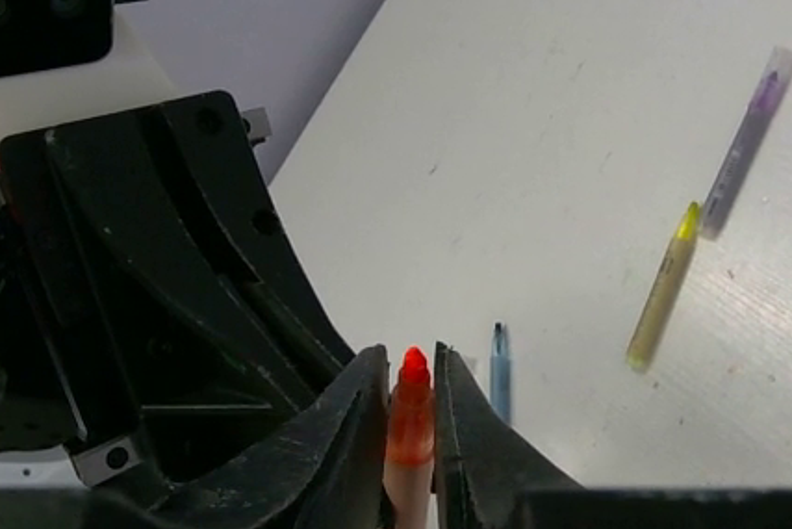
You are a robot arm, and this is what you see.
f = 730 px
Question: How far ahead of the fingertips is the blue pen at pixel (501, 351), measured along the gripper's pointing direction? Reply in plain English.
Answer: 19.9 centimeters forward.

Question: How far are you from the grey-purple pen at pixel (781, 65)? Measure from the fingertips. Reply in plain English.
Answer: I estimate 38.2 centimeters.

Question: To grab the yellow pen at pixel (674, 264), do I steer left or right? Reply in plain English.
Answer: right

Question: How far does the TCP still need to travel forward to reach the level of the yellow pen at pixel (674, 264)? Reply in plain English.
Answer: I'd say 20.1 centimeters.

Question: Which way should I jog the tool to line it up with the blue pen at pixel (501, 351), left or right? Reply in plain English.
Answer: Pretty sure it's right.

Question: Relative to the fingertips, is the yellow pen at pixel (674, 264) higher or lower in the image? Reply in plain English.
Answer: The yellow pen at pixel (674, 264) is higher in the image.

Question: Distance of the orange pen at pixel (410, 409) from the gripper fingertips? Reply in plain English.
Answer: 1.1 centimeters in a straight line.

